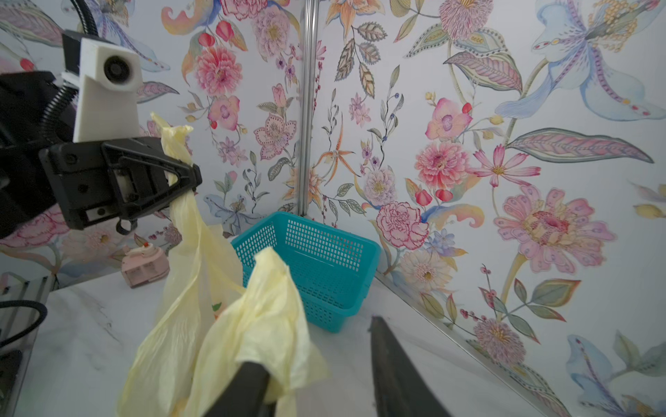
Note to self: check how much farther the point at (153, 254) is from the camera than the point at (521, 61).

18.5 cm

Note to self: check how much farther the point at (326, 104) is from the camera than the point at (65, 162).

63.3 cm

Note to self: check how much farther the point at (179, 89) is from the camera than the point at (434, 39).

12.1 cm

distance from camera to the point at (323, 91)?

80.7 cm

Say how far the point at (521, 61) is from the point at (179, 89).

76.7 cm

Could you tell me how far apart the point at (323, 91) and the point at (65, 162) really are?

73.7 cm

